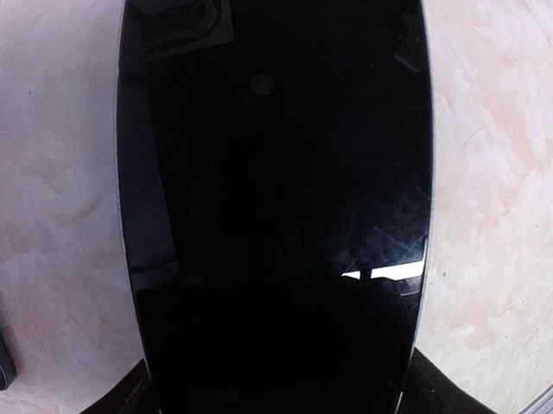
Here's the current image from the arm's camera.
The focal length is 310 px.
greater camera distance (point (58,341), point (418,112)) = point (58,341)
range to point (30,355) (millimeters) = 84
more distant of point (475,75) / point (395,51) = point (475,75)
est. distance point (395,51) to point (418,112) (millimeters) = 16
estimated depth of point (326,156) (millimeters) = 65
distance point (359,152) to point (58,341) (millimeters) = 121
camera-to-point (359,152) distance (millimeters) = 65
